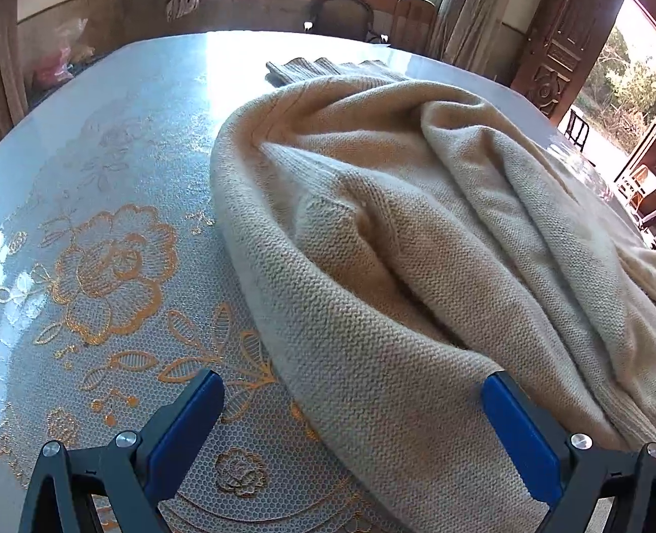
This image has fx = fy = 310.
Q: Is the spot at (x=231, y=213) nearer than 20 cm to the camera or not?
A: Yes.
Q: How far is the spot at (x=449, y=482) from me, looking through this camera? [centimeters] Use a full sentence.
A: The spot at (x=449, y=482) appears at a camera distance of 9.4 cm.
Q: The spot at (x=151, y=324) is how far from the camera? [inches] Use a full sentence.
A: Relative to the camera, the spot at (x=151, y=324) sits at a depth of 5.3 in.
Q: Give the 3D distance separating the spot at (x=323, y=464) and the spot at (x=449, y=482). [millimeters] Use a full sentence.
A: The 3D distance between the spot at (x=323, y=464) and the spot at (x=449, y=482) comes to 52 mm.
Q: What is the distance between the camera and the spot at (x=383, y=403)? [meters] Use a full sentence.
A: Along the camera's viewing axis, the spot at (x=383, y=403) is 0.101 m out.
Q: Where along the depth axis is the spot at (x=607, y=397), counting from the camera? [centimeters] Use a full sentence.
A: Looking through the camera, the spot at (x=607, y=397) is about 11.2 cm away.
